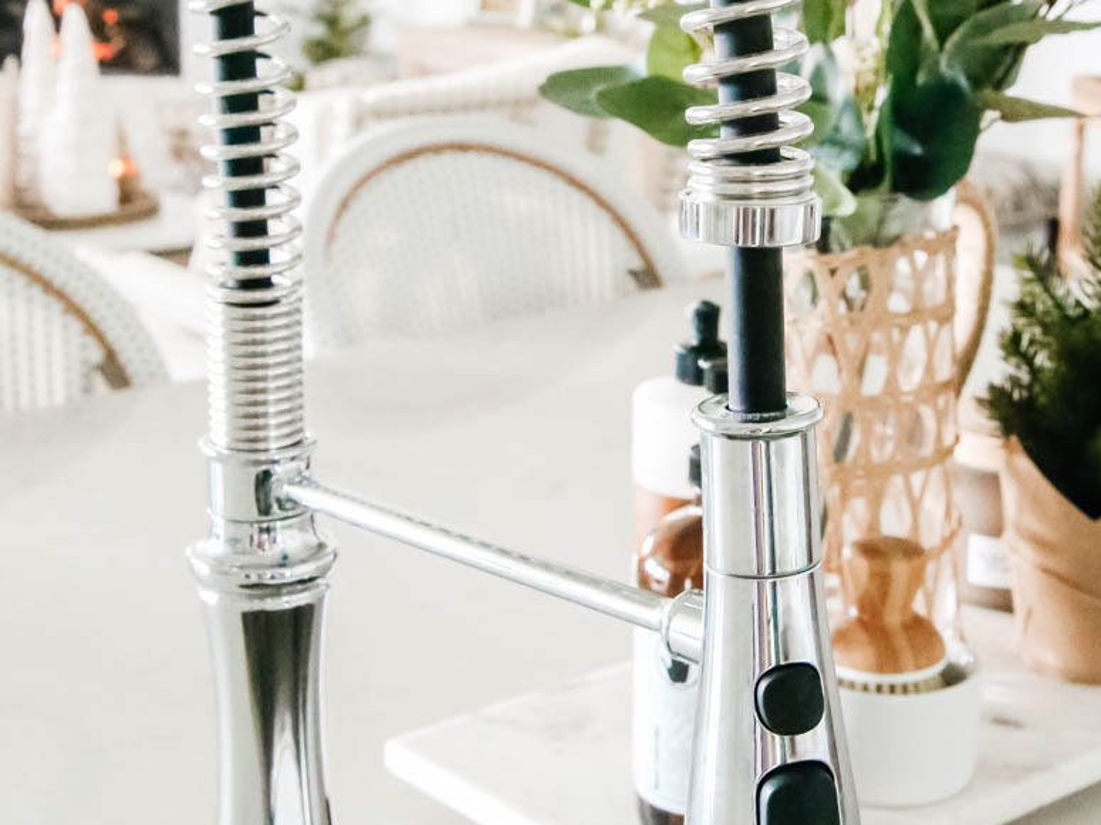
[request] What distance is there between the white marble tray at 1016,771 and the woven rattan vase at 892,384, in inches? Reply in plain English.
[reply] ~6.1 inches
